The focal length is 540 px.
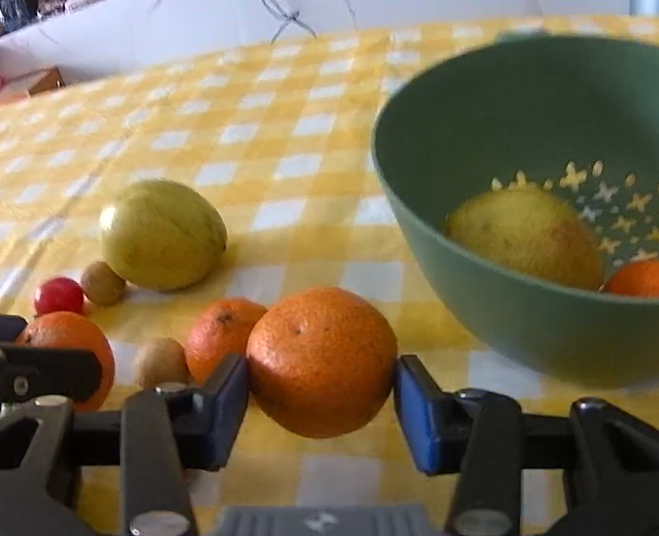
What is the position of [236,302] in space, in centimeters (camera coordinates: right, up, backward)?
(-4.0, -1.5, -23.3)

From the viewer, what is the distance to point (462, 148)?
27.7cm

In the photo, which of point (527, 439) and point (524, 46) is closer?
point (527, 439)

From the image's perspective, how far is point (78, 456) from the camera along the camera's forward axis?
0.279ft

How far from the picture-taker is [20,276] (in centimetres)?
33.8

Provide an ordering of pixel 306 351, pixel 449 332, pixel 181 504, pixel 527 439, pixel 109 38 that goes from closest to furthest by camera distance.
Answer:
pixel 181 504, pixel 527 439, pixel 306 351, pixel 449 332, pixel 109 38

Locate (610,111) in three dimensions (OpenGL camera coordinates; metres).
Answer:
(0.157, 0.085, -0.270)

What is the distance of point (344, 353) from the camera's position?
0.436 feet

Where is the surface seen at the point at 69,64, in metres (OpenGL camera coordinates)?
(-1.005, 0.774, -1.854)

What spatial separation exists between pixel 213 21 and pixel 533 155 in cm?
165.7

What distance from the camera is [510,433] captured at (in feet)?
0.275

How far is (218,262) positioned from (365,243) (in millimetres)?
83

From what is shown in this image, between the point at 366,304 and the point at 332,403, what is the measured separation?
0.029 meters

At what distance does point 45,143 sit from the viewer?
0.507 m

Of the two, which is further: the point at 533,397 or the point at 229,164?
the point at 229,164

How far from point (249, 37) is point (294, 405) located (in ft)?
5.831

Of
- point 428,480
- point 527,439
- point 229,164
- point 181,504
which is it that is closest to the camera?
point 181,504

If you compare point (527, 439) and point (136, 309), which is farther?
point (136, 309)

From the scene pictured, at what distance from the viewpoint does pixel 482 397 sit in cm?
10.1

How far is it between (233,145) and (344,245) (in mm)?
161

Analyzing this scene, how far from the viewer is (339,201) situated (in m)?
0.326

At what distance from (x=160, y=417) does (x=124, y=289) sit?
231 millimetres

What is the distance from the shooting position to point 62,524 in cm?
5.4
